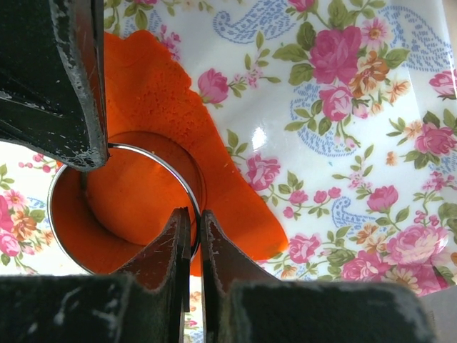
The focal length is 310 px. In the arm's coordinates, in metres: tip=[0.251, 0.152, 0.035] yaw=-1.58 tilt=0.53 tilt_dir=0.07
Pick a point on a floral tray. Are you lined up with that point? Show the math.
Floral tray: at (323, 74)
Spot straight below the gripper: (198, 201)
Error right in the picture ≈ 0.058 m
Error up in the picture ≈ 0.066 m
Picture right, in the arm's axes = (cos(yaw), sin(yaw)) = (cos(-1.58), sin(-1.58)) = (-0.009, -1.000)
Picture up, in the arm's axes = (-sin(yaw), cos(yaw)) = (1.000, -0.009)
Move = error right × picture right + error up × picture up = 0.058 × (-0.009, -1.000) + 0.066 × (1.000, -0.009) = (0.065, -0.059) m
Goal = tip + move = (0.251, 0.152) + (0.065, -0.059) = (0.316, 0.093) m
Length of the move = √(0.065² + (-0.059)²) = 0.088 m
Lined up (within 0.02 m)? 0.088 ≥ 0.02, so no
